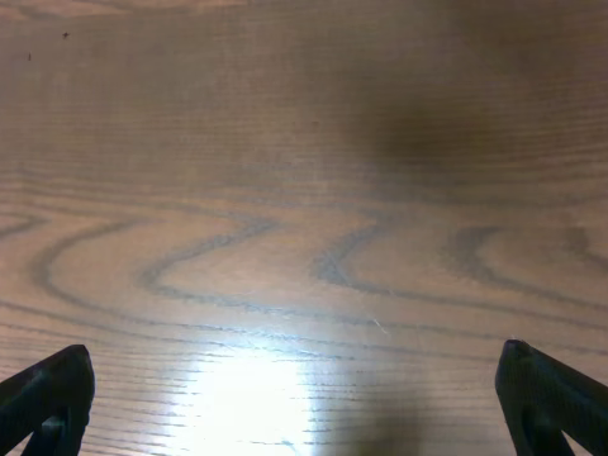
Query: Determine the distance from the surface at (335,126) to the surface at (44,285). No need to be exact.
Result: 0.26 meters
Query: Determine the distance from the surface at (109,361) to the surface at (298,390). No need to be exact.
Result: 0.15 meters
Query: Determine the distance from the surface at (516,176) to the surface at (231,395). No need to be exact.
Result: 0.26 meters
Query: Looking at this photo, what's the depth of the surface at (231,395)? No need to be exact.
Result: 0.30 meters
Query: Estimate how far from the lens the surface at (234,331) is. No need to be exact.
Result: 0.30 meters
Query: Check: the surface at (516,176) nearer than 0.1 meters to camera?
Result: No
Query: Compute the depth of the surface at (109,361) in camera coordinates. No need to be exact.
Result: 0.31 meters
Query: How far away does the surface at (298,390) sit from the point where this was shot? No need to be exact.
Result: 0.29 meters
